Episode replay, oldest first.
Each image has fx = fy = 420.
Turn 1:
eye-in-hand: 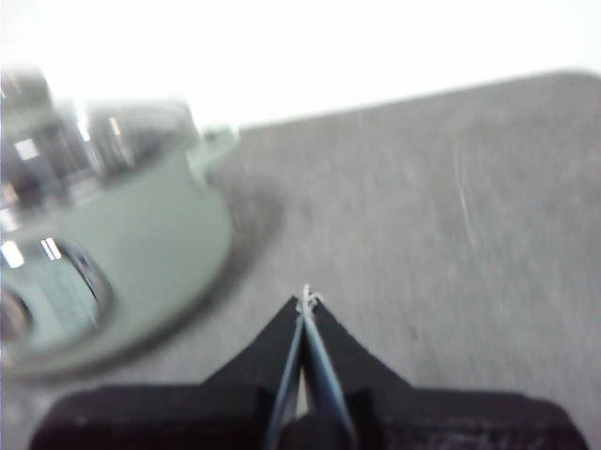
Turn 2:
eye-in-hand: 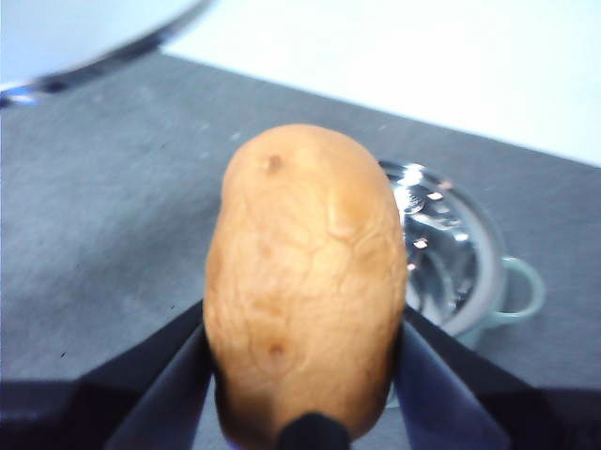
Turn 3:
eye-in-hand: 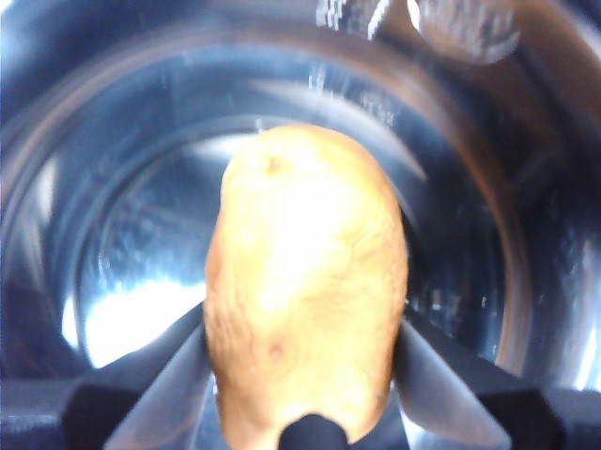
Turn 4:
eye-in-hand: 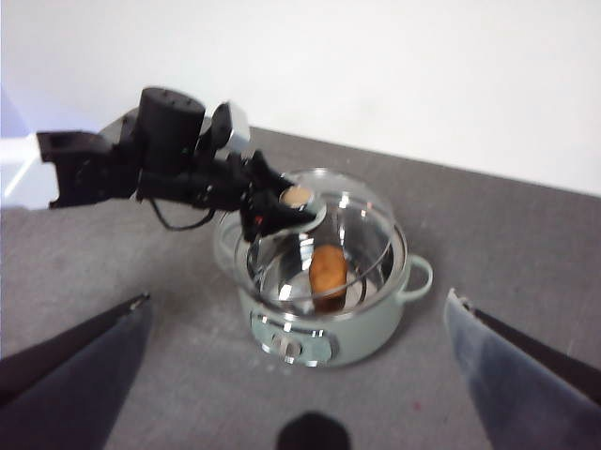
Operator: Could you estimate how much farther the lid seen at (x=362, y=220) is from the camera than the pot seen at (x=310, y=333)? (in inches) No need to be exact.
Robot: 5 in
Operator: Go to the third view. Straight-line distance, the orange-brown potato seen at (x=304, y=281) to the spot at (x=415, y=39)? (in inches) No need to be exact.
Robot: 4 in
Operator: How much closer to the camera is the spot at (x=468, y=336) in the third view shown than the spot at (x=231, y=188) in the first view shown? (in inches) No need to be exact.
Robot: 15 in
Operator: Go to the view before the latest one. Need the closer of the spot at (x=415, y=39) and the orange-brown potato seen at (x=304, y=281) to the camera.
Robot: The orange-brown potato seen at (x=304, y=281)
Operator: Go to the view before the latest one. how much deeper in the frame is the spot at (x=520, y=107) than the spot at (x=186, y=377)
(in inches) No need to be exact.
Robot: 1 in
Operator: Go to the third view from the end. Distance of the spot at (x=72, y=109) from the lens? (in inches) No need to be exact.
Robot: 30 in
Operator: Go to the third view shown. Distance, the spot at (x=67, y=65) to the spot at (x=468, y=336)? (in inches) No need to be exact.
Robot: 7 in
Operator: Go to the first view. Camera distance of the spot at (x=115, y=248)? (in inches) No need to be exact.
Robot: 11 in
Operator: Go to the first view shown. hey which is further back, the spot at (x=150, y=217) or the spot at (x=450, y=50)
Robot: The spot at (x=450, y=50)
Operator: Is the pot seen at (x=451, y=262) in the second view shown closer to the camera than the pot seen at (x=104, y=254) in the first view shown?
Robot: No
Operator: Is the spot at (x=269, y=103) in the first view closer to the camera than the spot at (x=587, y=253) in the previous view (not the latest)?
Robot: No
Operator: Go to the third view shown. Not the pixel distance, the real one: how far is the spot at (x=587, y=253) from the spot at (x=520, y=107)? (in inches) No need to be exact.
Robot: 2 in
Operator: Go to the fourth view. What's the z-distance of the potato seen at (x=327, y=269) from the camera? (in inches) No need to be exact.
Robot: 23 in
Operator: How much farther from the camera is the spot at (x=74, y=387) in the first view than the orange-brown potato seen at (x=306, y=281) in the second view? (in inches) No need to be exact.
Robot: 9 in
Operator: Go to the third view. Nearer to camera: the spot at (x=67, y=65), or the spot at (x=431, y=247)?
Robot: The spot at (x=67, y=65)
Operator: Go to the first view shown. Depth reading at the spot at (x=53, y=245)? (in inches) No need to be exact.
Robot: 10 in
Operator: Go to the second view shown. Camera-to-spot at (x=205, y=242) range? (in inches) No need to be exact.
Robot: 22 in
